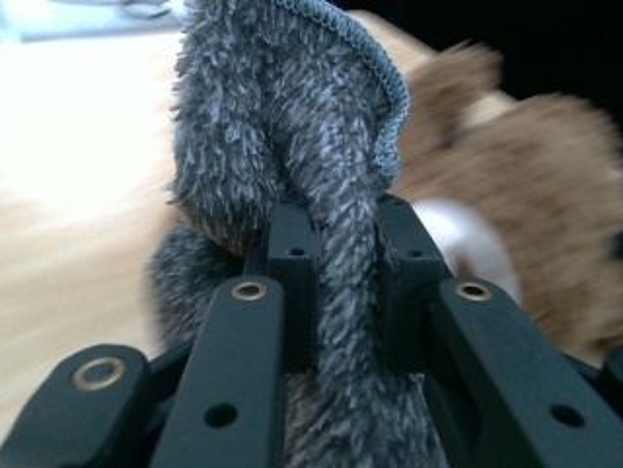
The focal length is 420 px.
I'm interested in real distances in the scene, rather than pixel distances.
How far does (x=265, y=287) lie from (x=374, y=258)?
0.095 feet

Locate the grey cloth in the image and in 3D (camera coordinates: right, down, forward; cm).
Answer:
(289,147), at (-0.6, -2.3, 11.4)

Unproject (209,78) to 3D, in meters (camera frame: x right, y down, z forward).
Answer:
(-0.026, -0.040, 0.109)

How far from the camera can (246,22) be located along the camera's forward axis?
0.114 m

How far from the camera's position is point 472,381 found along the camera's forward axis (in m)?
0.062

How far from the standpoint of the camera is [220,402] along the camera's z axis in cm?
5.3

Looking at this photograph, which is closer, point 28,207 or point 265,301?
point 265,301

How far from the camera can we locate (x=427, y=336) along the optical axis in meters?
0.082

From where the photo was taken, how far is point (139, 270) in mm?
247

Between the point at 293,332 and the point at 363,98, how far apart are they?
0.225 ft

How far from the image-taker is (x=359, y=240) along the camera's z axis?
95 millimetres

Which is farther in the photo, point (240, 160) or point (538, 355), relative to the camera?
point (240, 160)

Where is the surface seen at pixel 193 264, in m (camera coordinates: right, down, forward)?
(-0.035, 0.009, 0.127)

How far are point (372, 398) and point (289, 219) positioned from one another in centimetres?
4.2

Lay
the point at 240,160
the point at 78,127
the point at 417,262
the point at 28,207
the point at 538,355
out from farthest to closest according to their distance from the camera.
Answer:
the point at 78,127, the point at 28,207, the point at 240,160, the point at 417,262, the point at 538,355

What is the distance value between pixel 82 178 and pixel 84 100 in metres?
0.099

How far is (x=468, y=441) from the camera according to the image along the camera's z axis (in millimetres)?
64

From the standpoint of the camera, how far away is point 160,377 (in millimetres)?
71
